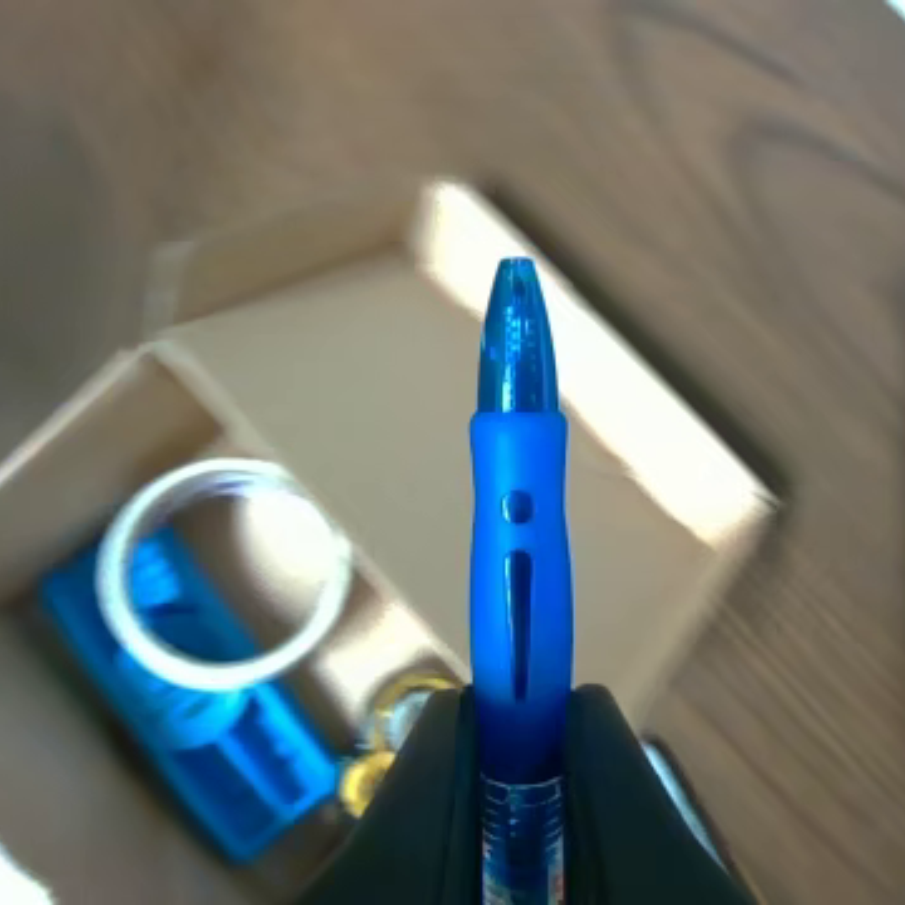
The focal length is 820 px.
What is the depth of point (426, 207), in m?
0.36
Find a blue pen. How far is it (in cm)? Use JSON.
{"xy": [521, 581], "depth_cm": 8.7}
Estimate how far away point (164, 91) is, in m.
0.39
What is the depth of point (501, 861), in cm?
8.8
